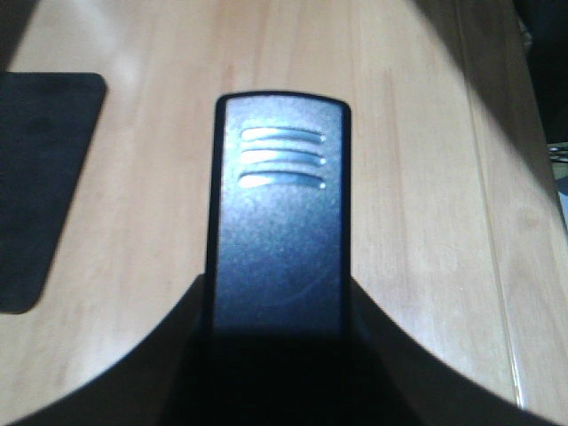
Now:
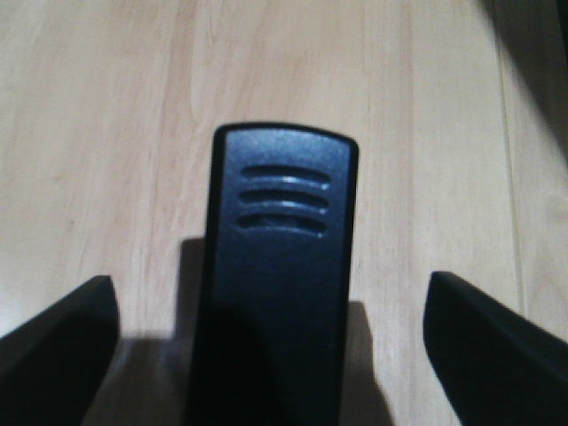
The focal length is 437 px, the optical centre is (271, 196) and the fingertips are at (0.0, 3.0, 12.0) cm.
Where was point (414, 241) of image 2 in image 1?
[409, 261]
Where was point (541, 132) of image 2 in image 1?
[510, 156]
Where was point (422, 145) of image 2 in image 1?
[410, 186]
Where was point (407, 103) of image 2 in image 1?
[395, 154]
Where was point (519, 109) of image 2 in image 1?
[489, 142]
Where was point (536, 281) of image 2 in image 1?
[512, 278]
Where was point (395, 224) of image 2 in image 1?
[393, 251]
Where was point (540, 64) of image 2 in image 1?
[505, 98]
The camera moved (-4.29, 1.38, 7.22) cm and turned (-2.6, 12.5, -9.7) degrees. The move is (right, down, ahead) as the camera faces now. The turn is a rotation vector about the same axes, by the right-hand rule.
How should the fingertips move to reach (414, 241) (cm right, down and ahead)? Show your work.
In image 1: (409, 261)
Lens distortion: small
Without the rotation = (409, 261) rotated by (2.6, -12.5, 9.7) degrees = (299, 252)
Parallax in x = 299 - 414 = -115 px
Pixels from centre = 299 - 271 = 28 px
Depth = (focal length × move right - pixels from centre × move ahead) / parallax = (437 × (-4.29) - 28 × 7.22) / (-115) = (-1874.73 - 202.16) / (-115) = -2076.89 / (-115) = 18.1 cm
Right of the camera = (x - centre x) × depth / focal length = (414 - 271) × 18.1 / 437 = 5.9 cm
Down from the camera = (y - centre y) × depth / focal length = (241 - 196) × 18.1 / 437 = 1.9 cm
From the fingertips = (right, down, depth) - fingertips = (5.9, 1.9, 18.1) - (0.0, 3.0, 12.0) = (5.9, -1.1, 6.1) cm
Would closing now pinch that exact spot? no
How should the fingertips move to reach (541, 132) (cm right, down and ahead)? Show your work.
In image 1: (510, 156)
Lens distortion: small
Without the rotation = (510, 156) rotated by (2.6, -12.5, 9.7) degrees = (403, 170)
Parallax in x = 403 - 541 = -138 px
Pixels from centre = 403 - 271 = 132 px
Depth = (focal length × move right - pixels from centre × move ahead) / parallax = (437 × (-4.29) - 132 × 7.22) / (-138) = (-1874.73 - 953.04) / (-138) = -2827.77 / (-138) = 20.5 cm
Right of the camera = (x - centre x) × depth / focal length = (541 - 271) × 20.5 / 437 = 12.7 cm
Down from the camera = (y - centre y) × depth / focal length = (132 - 196) × 20.5 / 437 = -3.0 cm
From the fingertips = (right, down, depth) - fingertips = (12.7, -3.0, 20.5) - (0.0, 3.0, 12.0) = (12.7, -6.0, 8.5) cm
Would closing now pinch that exact spot? no
